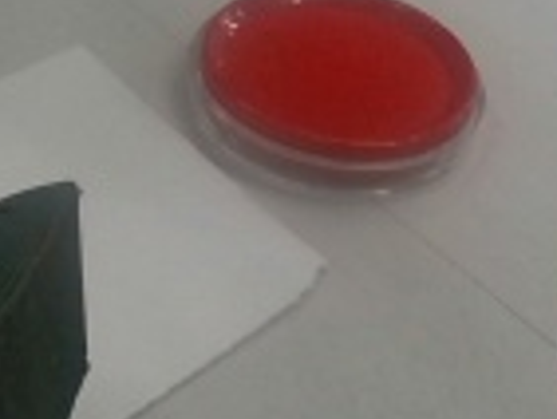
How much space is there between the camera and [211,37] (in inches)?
9.10

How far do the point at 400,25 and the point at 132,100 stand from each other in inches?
3.19

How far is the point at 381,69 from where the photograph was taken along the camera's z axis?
23.4 cm

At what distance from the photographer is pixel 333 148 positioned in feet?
0.680

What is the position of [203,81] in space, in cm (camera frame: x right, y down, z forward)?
(-1.9, -3.3, 22.2)

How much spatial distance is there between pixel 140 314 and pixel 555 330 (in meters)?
0.092

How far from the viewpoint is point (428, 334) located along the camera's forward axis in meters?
0.188

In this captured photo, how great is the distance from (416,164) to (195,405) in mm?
84

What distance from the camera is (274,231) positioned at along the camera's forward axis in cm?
20.2

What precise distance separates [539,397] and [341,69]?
0.099 meters

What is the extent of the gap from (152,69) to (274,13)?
0.038 metres

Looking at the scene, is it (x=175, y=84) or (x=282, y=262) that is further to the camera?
(x=175, y=84)

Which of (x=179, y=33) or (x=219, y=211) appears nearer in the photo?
(x=219, y=211)

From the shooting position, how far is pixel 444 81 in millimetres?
234

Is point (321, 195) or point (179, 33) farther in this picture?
point (179, 33)

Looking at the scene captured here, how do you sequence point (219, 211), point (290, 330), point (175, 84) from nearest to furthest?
point (290, 330) → point (219, 211) → point (175, 84)

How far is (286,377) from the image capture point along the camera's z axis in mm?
175

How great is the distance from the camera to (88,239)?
194 mm

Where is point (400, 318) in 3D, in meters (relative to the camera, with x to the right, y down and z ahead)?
(0.027, 0.024, 0.190)

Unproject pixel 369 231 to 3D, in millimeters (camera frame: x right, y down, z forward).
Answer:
(22, 5, 208)

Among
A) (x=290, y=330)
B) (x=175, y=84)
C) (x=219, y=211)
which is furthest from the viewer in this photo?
(x=175, y=84)

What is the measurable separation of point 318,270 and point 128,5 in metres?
0.117

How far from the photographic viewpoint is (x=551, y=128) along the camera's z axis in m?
0.245
